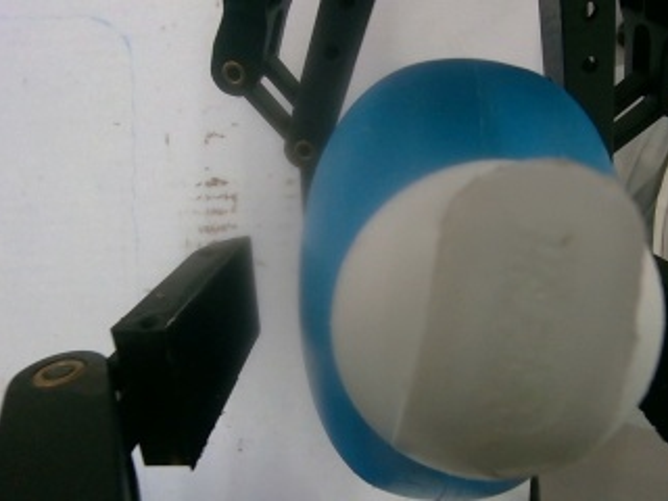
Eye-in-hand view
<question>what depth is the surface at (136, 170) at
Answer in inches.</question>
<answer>roughly 13.5 inches</answer>
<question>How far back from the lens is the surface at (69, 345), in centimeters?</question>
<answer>roughly 35.9 centimeters</answer>
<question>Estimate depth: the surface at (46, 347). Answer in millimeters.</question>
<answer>roughly 361 millimeters</answer>
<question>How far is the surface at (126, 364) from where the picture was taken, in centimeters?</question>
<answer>roughly 8.8 centimeters</answer>
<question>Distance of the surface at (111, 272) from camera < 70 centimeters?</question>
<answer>yep</answer>
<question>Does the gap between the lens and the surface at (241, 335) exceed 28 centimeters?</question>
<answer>nope</answer>
